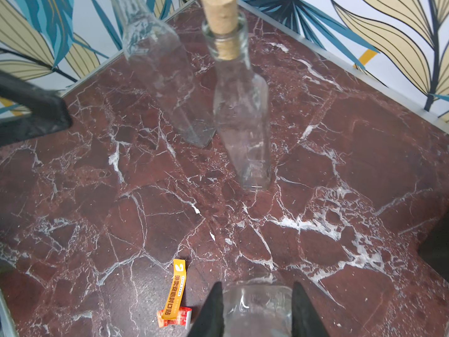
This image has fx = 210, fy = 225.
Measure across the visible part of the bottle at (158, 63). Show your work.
Physical size ≈ 6.9 cm
Edge pixels: (137, 77), (184, 48)
Size in the image = √((184 − 137)² + (77 − 48)²) = 55 px
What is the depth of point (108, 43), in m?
0.556
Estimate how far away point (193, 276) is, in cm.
33.0
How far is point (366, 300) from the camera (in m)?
0.300
